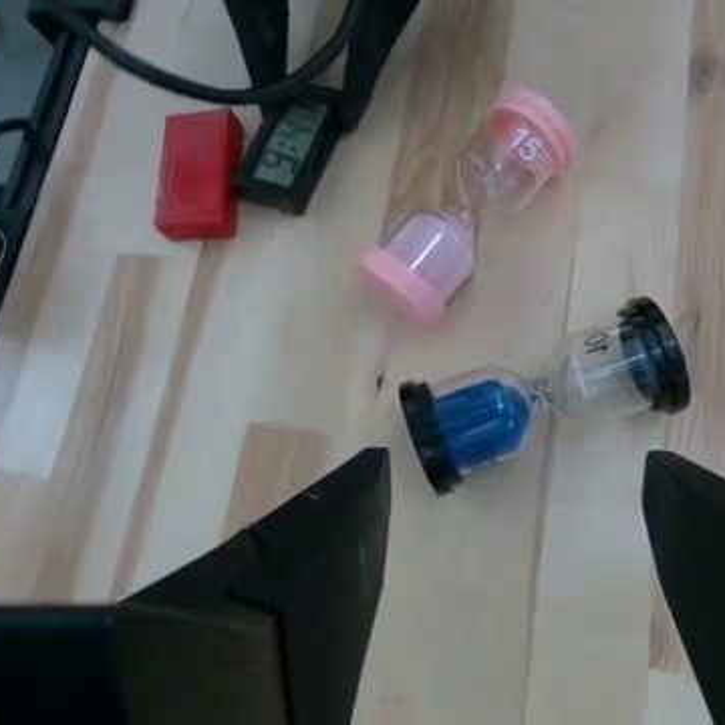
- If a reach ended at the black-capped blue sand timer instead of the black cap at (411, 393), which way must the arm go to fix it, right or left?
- Left
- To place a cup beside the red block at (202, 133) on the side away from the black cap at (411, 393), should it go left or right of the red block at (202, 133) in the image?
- Left
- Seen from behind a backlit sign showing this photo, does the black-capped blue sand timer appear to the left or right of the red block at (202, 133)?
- Left
